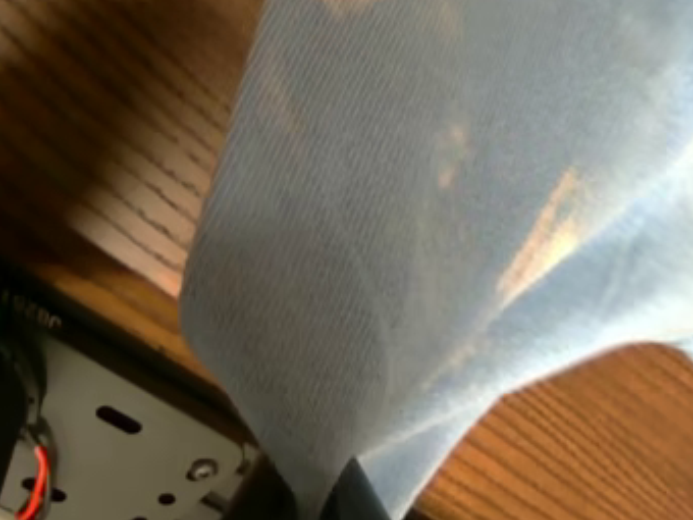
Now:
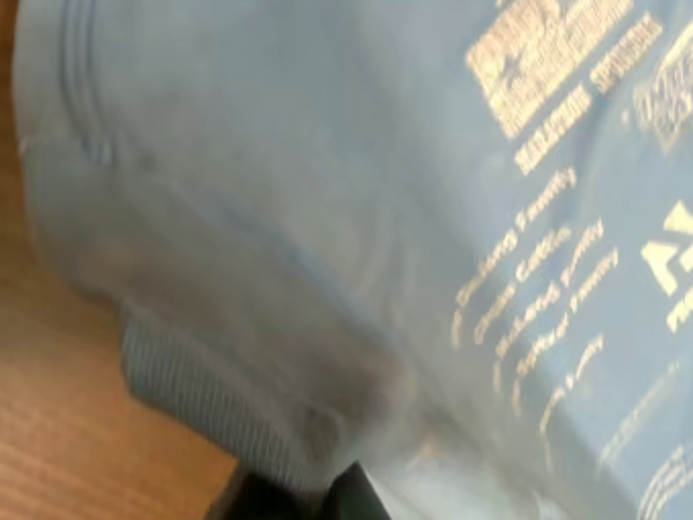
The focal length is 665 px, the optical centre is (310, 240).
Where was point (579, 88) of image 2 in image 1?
out of view
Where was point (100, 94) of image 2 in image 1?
out of view
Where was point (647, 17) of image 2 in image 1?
out of view
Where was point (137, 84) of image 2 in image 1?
out of view
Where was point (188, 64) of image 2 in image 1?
out of view
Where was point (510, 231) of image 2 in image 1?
out of view
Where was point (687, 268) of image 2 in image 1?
out of view
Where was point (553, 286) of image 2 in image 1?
out of view
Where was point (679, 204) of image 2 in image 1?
out of view
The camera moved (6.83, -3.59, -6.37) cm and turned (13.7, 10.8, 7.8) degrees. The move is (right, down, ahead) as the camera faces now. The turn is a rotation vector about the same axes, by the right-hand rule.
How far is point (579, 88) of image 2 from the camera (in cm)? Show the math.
Match in image 1: out of view, so can't triangulate
Depth ≈ 31.3 cm
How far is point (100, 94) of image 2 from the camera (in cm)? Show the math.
Match in image 1: out of view, so can't triangulate
Depth ≈ 23.9 cm
